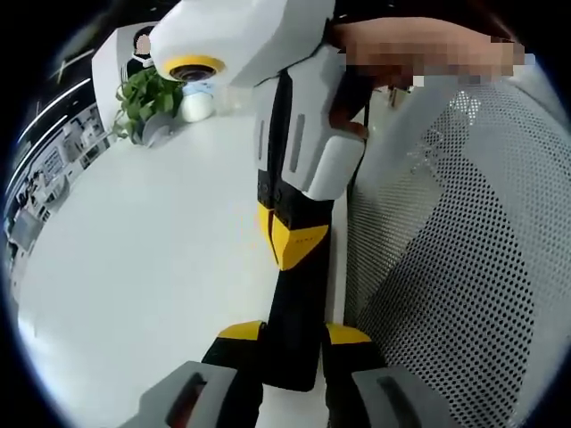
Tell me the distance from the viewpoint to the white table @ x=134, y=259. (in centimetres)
Around 15.8 centimetres.
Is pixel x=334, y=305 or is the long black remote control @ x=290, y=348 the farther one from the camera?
Pixel x=334, y=305.
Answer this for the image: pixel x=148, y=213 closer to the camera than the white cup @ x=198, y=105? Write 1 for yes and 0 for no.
1
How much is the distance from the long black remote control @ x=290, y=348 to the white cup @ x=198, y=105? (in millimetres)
Around 623 millimetres.
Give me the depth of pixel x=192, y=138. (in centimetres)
Around 37.0 centimetres.
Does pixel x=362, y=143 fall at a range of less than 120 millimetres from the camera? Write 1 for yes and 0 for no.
1
